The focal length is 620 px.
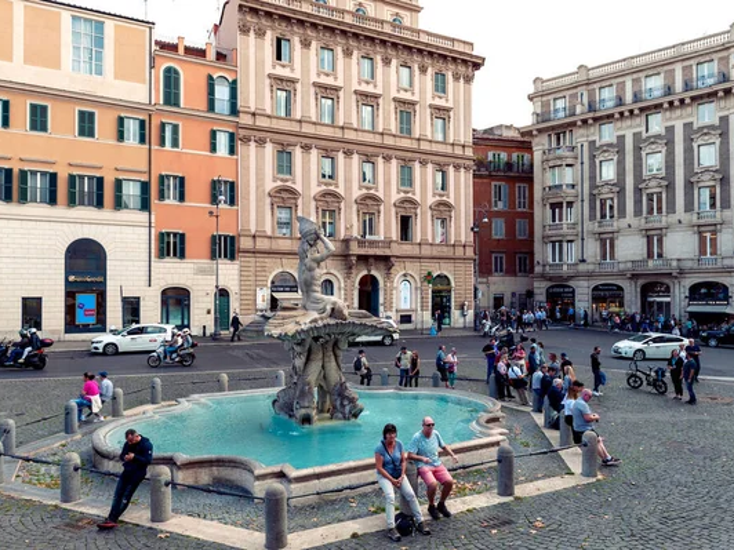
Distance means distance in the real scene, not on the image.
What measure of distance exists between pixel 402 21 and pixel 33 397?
4122 cm

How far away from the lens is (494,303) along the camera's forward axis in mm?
57803

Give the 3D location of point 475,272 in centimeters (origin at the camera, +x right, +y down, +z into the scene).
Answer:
(962, -25, 5493)

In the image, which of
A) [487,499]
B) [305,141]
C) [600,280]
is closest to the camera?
[487,499]

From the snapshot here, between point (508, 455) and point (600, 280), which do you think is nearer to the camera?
point (508, 455)

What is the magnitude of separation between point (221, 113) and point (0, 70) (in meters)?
12.4

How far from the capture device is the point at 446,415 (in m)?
15.7

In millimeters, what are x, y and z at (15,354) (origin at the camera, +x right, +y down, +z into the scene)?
(-13648, 3112, 24610)

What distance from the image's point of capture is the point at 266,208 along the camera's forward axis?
139 ft

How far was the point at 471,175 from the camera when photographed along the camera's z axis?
5062 centimetres

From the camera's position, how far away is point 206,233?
40884 mm

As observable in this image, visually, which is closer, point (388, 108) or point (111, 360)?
point (111, 360)

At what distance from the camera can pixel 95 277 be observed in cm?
3777

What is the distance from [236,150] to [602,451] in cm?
3497

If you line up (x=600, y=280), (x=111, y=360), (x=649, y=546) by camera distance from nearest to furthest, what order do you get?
1. (x=649, y=546)
2. (x=111, y=360)
3. (x=600, y=280)

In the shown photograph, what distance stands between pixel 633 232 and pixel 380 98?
2324 centimetres

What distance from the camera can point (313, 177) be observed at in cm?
4410

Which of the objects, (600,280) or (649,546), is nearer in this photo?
(649,546)

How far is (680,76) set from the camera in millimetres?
47993

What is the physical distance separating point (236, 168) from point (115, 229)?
28.5 ft

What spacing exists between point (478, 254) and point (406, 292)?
8.53m

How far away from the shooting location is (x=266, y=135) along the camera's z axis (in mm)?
42559

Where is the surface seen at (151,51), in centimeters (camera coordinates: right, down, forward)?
(-1363, -1413, 3972)
